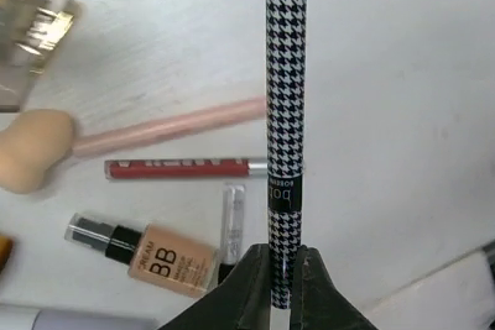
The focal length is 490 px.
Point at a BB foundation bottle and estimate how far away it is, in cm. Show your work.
Location: (157, 260)
Edges: (68, 225), (213, 275)
Apparent size = sqrt((213 - 68)^2 + (275 - 225)^2) = 153 px
Actual size: about 9.5 cm
Depth = focal length * actual size / apparent size = 490 * 9.5 / 153 = 30.4 cm
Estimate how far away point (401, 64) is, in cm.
35.9
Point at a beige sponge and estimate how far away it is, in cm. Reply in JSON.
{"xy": [21, 147], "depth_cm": 27.7}
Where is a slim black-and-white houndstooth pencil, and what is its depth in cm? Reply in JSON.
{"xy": [285, 88], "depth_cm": 11.5}
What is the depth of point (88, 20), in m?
0.305
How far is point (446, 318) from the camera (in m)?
0.396
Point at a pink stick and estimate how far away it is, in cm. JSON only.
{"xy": [177, 125], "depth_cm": 32.2}
